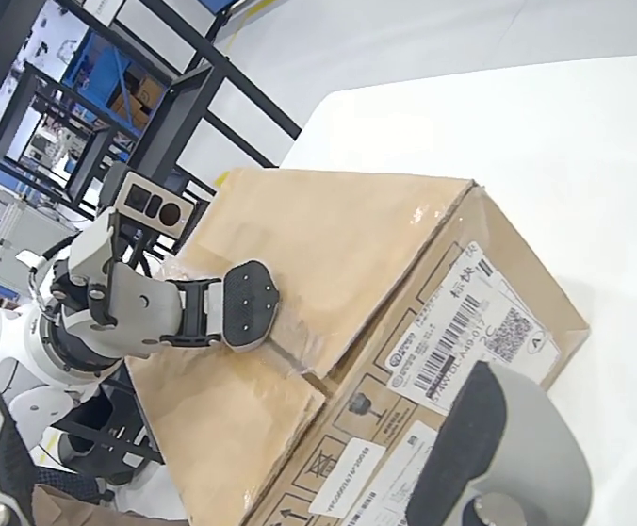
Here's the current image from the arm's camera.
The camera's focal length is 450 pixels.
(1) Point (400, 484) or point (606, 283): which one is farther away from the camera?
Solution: point (606, 283)
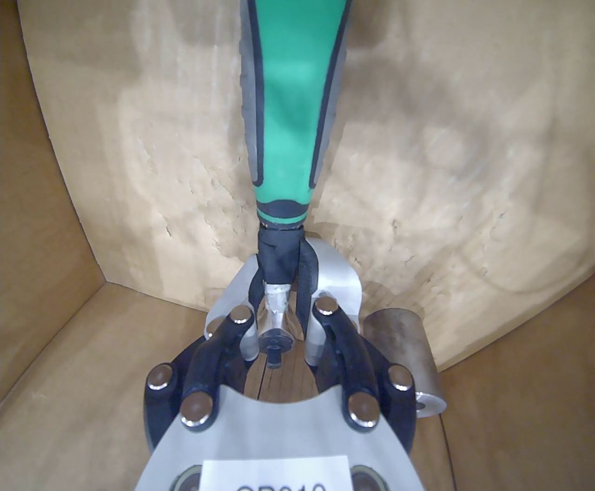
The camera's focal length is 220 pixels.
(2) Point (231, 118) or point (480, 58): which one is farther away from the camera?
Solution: point (231, 118)
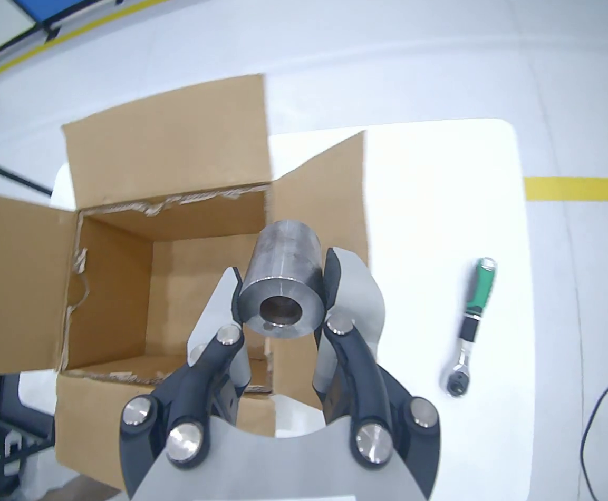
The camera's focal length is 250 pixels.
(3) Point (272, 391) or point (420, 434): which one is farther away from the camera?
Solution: point (272, 391)
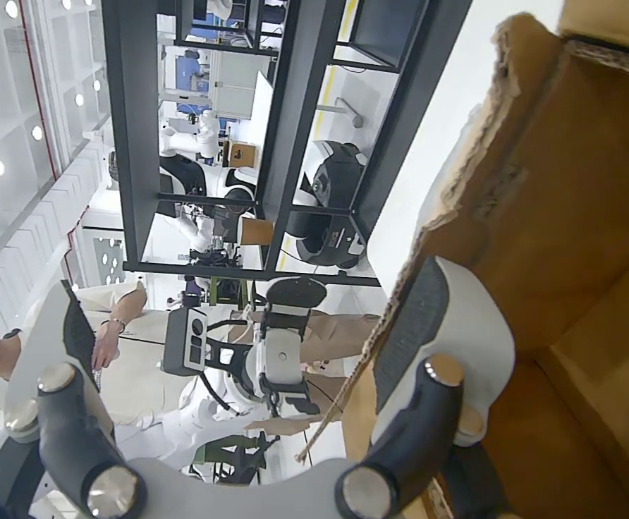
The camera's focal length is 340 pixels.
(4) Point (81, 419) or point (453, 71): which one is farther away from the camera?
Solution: point (453, 71)
